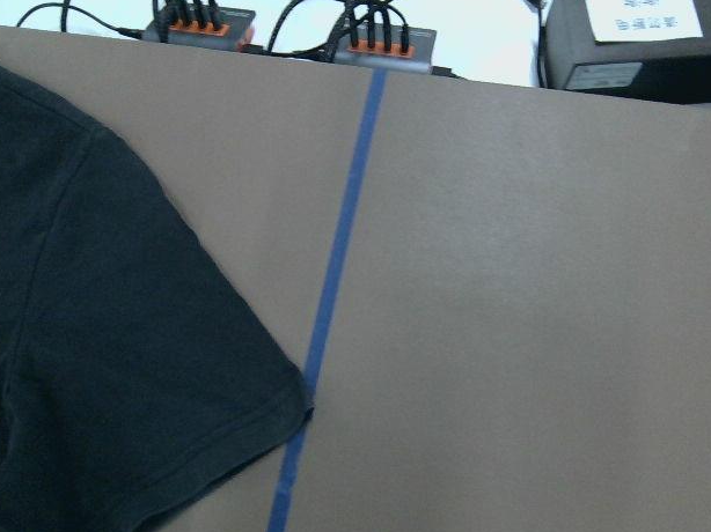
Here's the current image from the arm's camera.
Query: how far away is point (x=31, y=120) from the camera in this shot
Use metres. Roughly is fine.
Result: 0.39 m
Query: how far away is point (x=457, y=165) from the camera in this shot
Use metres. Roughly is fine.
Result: 0.36 m
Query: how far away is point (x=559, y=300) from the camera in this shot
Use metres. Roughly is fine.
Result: 0.32 m
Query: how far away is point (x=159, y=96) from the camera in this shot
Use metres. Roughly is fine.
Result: 0.39 m
